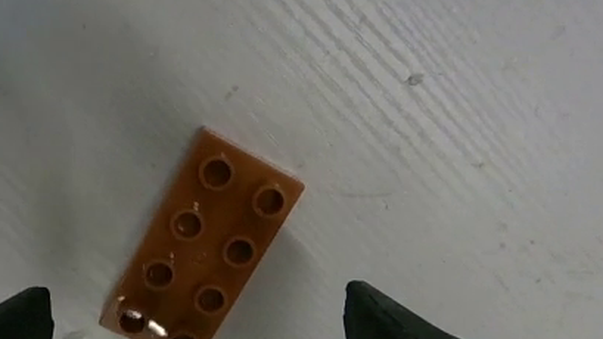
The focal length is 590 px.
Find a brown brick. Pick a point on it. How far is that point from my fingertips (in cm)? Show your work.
Where the fingertips would meet: pixel (197, 296), depth ≈ 14.9 cm
Brown brick: pixel (208, 243), depth ≈ 15.9 cm
Forward = object depth - fingertip depth = 15.9 - 14.9 = 1.0 cm
Right of the fingertips ≈ 0.3 cm
Down from the fingertips ≈ -1.3 cm
Total distance = sqrt(forward^2 + right^2 + down^2) = sqrt(1.0^2 + 0.3^2 + (-1.3)^2) = 1.7 cm
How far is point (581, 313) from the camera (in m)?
0.185
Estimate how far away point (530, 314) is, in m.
0.184
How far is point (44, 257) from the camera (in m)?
0.168
